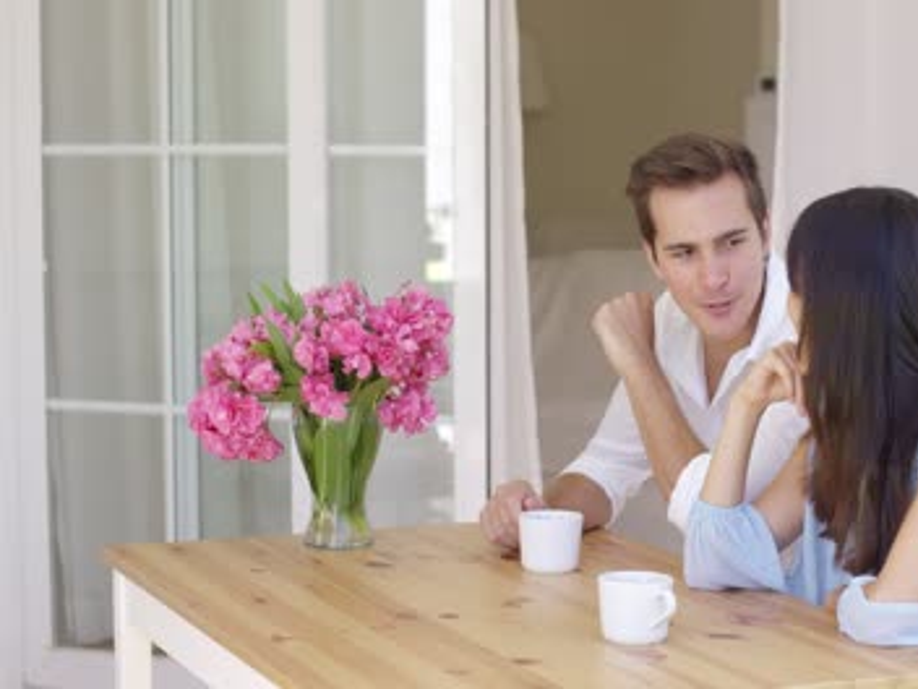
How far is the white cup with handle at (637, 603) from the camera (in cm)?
218.2
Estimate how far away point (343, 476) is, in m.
2.854
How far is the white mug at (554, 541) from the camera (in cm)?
266.4
